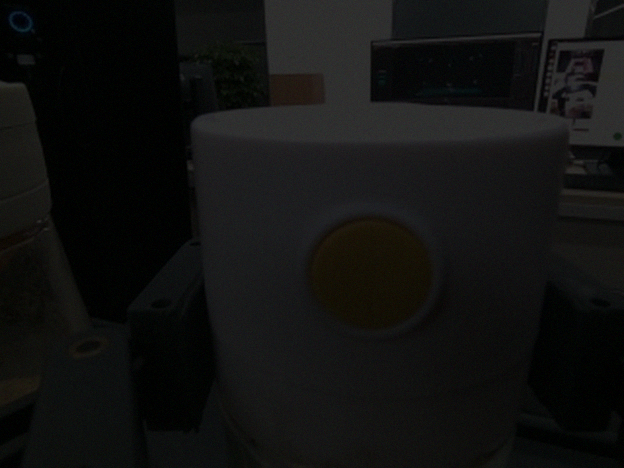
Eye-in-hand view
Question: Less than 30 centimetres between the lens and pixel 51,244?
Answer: Yes.

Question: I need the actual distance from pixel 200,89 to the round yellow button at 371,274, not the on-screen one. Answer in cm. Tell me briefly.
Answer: Approximately 206.7 centimetres.

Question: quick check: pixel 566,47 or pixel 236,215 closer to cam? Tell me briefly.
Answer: Pixel 236,215, by the look of it.

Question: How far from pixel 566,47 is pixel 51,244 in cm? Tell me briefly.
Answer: 166.8 centimetres or so.

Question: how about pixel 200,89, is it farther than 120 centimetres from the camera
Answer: Yes.

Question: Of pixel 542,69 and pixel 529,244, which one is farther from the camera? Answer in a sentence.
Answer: That's pixel 542,69.

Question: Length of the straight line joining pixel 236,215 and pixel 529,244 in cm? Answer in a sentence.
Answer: I'd say 4.3 centimetres.

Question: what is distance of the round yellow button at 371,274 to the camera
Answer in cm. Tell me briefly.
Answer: Somewhere near 5.7 centimetres.

